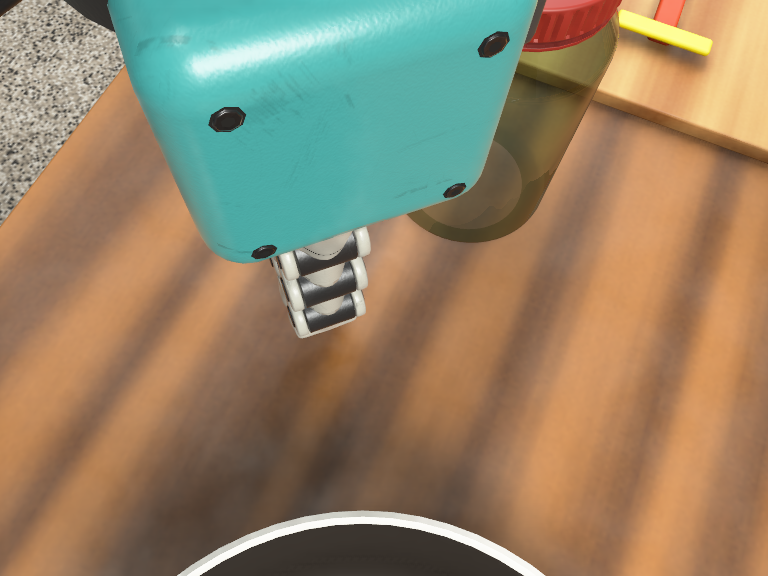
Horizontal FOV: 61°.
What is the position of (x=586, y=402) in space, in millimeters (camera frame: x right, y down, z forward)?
(82, 47, 267)

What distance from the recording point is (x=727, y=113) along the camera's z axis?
1.035 feet

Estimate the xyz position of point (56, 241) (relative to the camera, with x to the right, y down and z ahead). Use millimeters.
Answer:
(-143, -20, 286)

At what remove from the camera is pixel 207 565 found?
0.191 meters

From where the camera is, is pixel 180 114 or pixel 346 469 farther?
pixel 346 469

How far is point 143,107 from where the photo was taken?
0.251ft

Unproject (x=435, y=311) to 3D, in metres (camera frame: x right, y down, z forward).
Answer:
(0.022, 0.010, 0.280)

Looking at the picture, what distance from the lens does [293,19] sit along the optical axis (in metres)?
0.071

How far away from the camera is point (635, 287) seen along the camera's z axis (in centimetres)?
28.8

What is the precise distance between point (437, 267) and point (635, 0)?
186 millimetres

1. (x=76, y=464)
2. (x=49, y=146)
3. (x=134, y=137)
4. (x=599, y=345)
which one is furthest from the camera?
(x=49, y=146)

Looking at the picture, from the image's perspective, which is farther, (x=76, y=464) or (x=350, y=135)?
(x=76, y=464)

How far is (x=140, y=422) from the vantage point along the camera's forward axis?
257 millimetres

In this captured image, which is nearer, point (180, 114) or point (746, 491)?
point (180, 114)

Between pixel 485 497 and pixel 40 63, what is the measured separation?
1.618 meters

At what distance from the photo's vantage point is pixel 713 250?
0.974 ft

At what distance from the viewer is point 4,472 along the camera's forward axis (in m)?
0.247

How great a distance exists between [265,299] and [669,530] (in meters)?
0.184

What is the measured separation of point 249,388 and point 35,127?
56.16 inches

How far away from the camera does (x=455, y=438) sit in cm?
25.9

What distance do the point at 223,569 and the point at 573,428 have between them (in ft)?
0.471

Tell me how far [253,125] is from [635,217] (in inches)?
10.25

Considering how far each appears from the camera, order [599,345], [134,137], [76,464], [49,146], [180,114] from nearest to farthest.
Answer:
1. [180,114]
2. [76,464]
3. [599,345]
4. [134,137]
5. [49,146]
